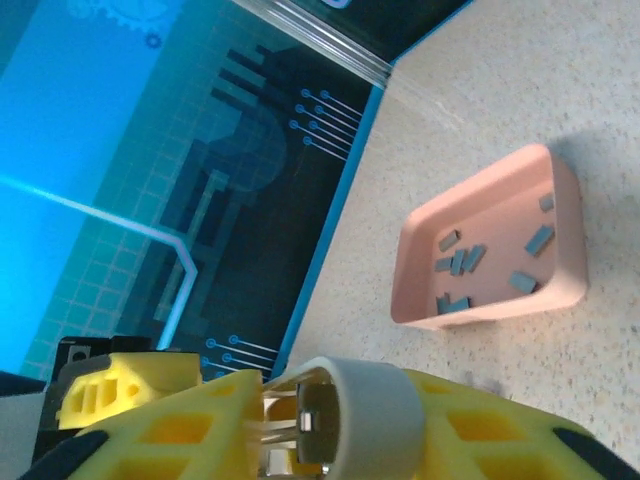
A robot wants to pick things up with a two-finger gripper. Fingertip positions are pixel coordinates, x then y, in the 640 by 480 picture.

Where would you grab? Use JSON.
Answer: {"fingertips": [[509, 293], [519, 340]]}

